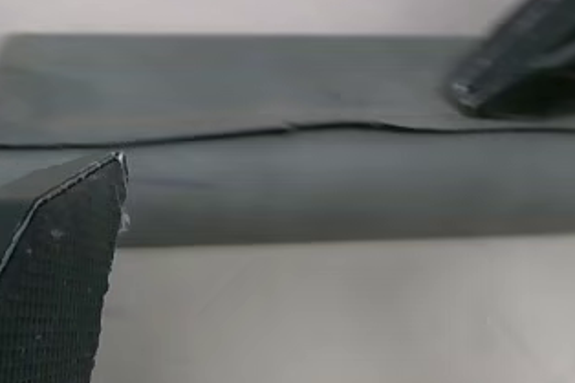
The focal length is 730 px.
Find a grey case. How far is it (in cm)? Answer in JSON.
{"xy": [257, 138], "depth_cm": 15.9}
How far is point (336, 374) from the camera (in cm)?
15.1
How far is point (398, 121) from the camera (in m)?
0.16
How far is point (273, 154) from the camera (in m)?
0.16
